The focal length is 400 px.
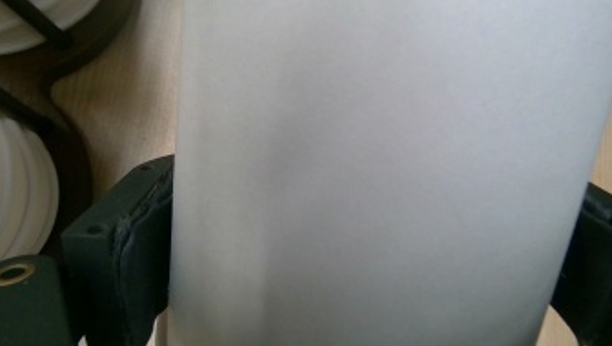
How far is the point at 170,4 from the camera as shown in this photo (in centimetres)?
18.4

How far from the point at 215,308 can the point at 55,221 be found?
120 millimetres

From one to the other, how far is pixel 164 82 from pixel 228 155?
0.134m

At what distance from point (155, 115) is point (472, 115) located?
151mm

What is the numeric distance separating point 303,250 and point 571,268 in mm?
53

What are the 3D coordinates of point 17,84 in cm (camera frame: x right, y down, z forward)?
(-11.7, -3.6, 15.8)

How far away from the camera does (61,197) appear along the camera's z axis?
152mm

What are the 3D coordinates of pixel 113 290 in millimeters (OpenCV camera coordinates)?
(-32, 19, 65)

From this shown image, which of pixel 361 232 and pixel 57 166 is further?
pixel 57 166

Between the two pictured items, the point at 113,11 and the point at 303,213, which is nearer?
the point at 303,213

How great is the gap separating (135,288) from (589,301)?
0.080m

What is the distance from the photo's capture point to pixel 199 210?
6.4 cm

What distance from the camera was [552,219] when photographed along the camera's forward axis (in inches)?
2.42

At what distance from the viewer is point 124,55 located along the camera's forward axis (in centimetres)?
17.8

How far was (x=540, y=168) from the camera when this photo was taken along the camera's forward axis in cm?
5.9

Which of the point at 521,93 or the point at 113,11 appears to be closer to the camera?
the point at 521,93

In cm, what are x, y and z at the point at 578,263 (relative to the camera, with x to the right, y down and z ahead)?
(5.0, 1.7, 7.2)

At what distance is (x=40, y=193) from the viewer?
0.457 feet

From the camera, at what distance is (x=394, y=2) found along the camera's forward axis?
52 millimetres

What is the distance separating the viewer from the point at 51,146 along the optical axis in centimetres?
15.5
